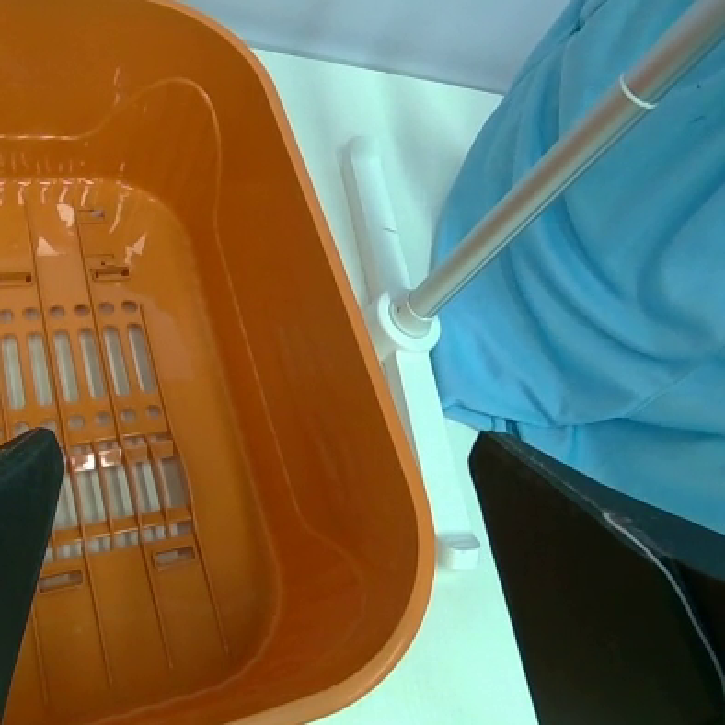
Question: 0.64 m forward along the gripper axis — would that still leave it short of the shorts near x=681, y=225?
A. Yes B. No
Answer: B. No

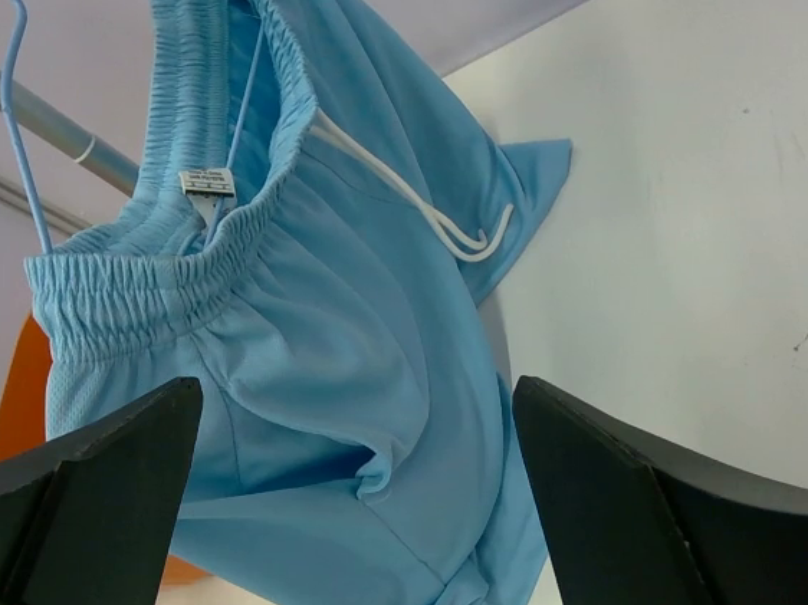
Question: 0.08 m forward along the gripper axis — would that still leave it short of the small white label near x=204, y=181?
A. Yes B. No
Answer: A. Yes

